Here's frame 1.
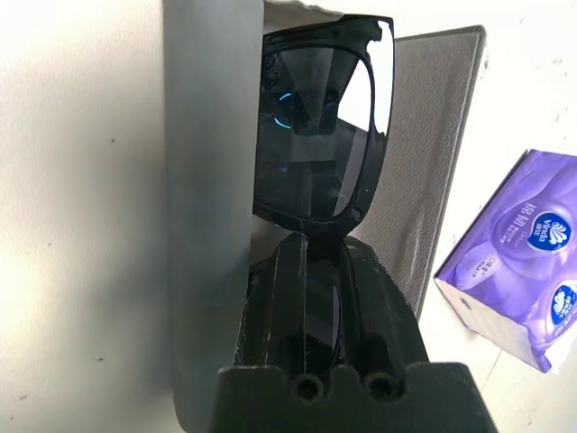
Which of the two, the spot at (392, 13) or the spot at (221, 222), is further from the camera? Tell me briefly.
The spot at (392, 13) is further away.
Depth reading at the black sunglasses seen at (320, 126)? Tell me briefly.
10.7 centimetres.
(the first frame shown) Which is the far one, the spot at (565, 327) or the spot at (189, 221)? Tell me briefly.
Farther: the spot at (565, 327)
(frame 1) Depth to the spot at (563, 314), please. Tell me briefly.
Looks like 20.2 centimetres.
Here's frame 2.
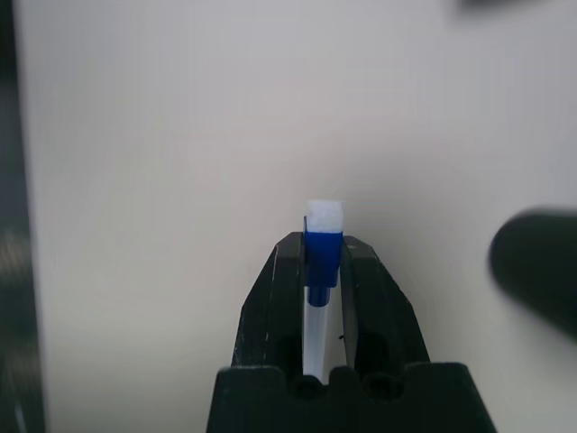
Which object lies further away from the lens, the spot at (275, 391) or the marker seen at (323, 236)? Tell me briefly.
The more distant is the marker seen at (323, 236).
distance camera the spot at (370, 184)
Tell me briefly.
Estimated at 19.9 centimetres.
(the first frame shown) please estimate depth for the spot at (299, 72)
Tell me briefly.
It's about 10.2 centimetres away.
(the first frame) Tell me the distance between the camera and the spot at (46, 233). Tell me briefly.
The depth is 10.3 centimetres.
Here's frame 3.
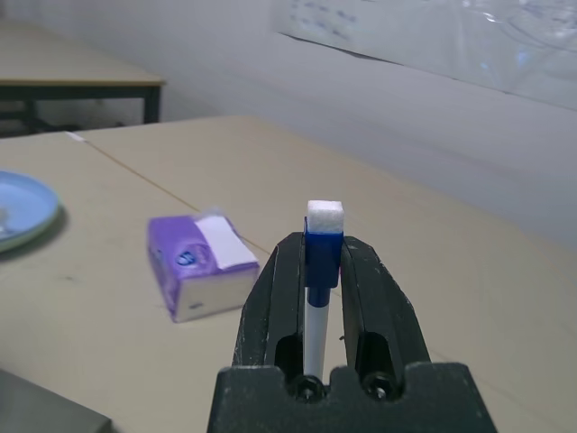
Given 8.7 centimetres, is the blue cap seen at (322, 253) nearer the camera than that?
nope
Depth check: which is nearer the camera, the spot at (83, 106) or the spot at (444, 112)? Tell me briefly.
The spot at (444, 112), I think.
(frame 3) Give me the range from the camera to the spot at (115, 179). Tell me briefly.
Maybe 62.9 centimetres.
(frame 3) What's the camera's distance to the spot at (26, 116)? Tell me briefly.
It's 167.9 centimetres away.
